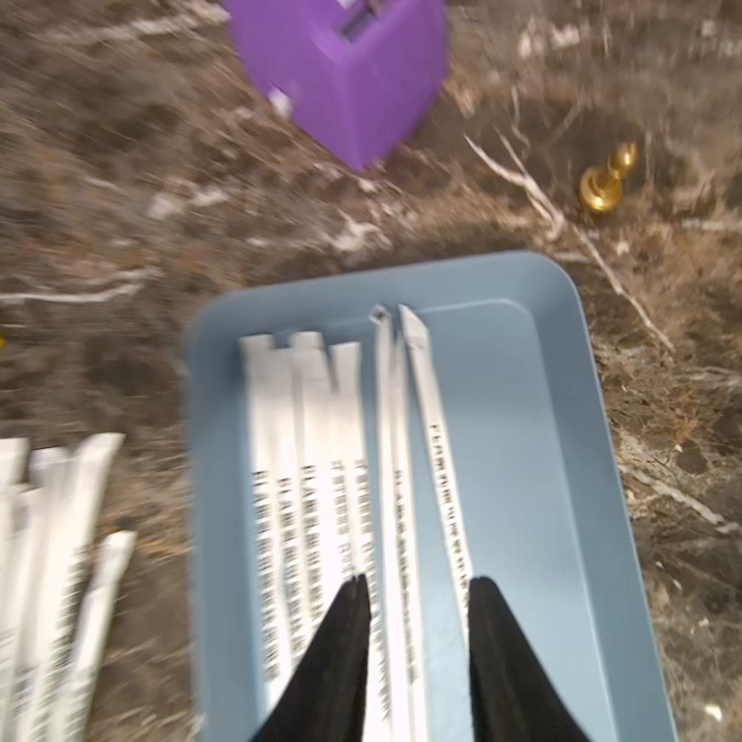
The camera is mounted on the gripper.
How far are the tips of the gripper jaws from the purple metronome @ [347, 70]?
20.8cm

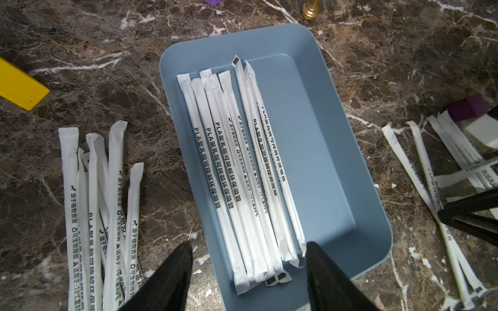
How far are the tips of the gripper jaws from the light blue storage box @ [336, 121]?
18.4cm

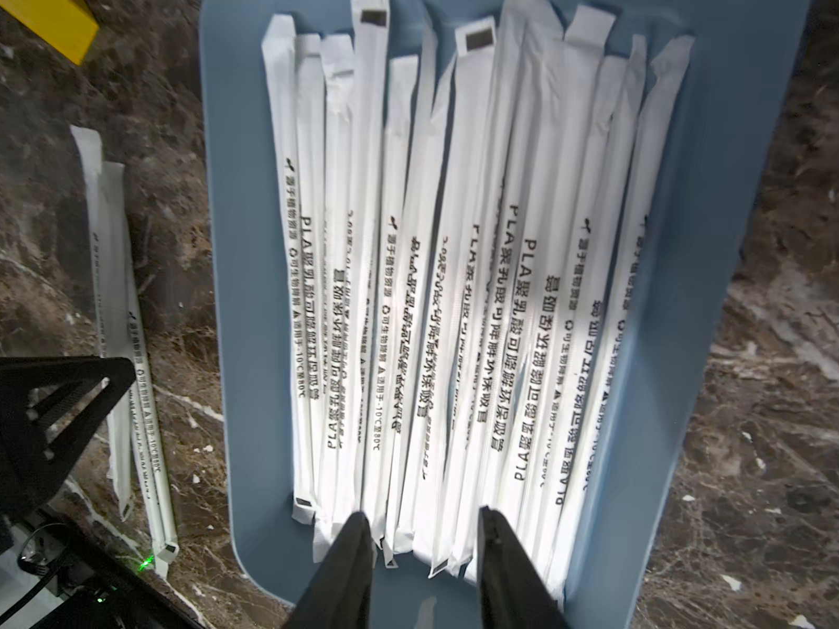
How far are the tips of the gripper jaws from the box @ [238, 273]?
12.8cm

